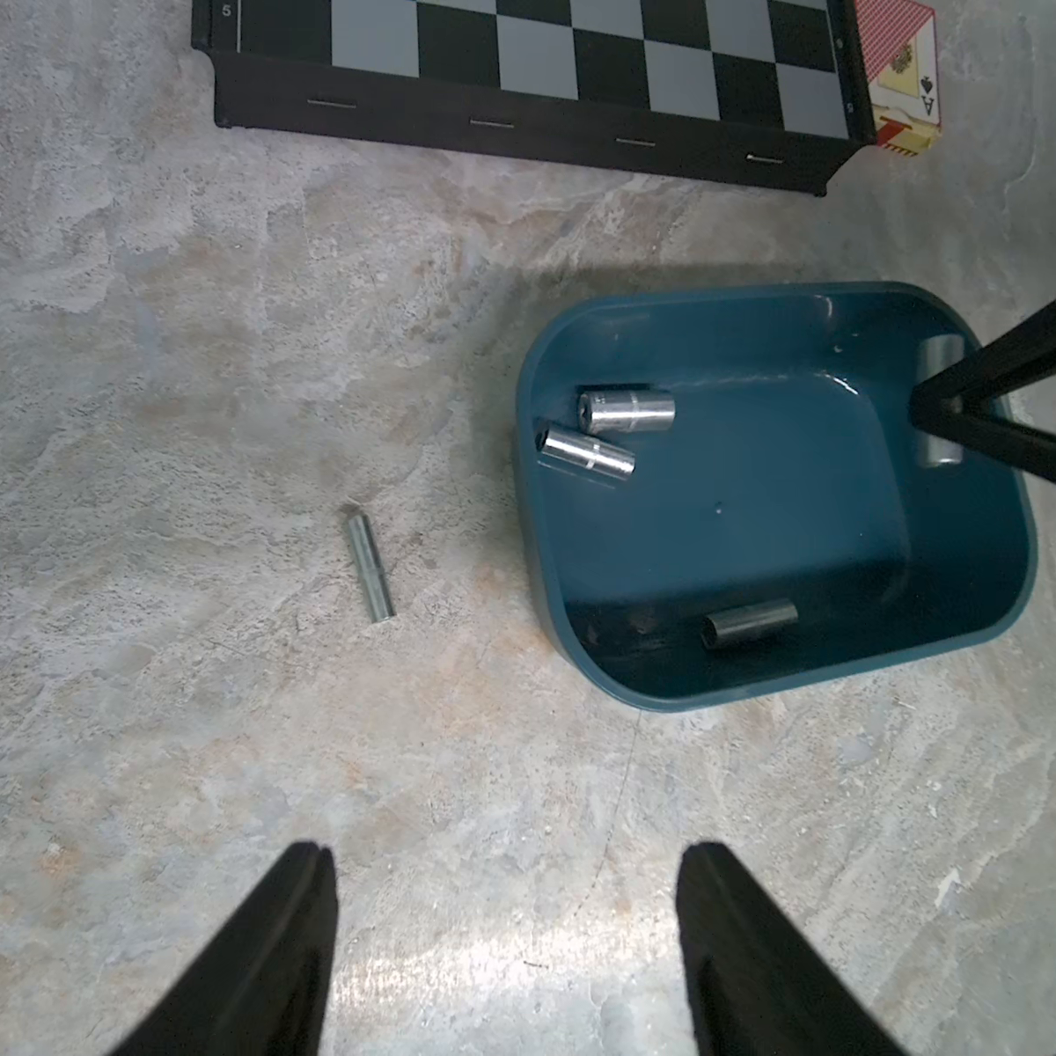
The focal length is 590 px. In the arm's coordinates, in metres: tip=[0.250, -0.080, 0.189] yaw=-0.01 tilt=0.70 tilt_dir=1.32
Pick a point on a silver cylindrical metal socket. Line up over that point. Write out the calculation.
Silver cylindrical metal socket: at (619, 408)
Going straight down, the gripper lands at: (430, 741)
Error right in the picture ≈ 0.090 m
Error up in the picture ≈ 0.150 m
Picture right, in the arm's axes = (cos(yaw), sin(yaw)) = (cos(-0.01), sin(-0.01)) = (1.000, -0.010)
Picture up, in the arm's axes = (-sin(yaw), cos(yaw)) = (0.010, 1.000)
Move = error right · picture right + error up · picture up = 0.090 · (1.000, -0.010) + 0.150 · (0.010, 1.000) = (0.091, 0.149) m
Target = tip + move = (0.250, -0.080) + (0.091, 0.149) = (0.341, 0.069) m
Distance to move = √(0.091² + 0.149²) = 0.175 m
Lined up to begin with (within 0.02 m)? 0.175 ≥ 0.02, so no
